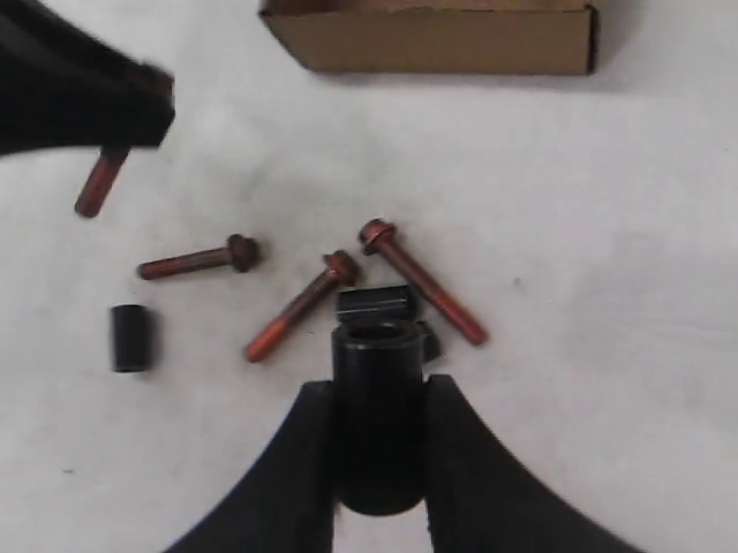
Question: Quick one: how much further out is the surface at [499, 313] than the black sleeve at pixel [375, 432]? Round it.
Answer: Roughly 12 cm.

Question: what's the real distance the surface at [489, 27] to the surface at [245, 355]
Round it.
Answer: Best guess: 17 cm.

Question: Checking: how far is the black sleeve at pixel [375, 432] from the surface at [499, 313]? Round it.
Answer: Roughly 13 cm in a straight line.

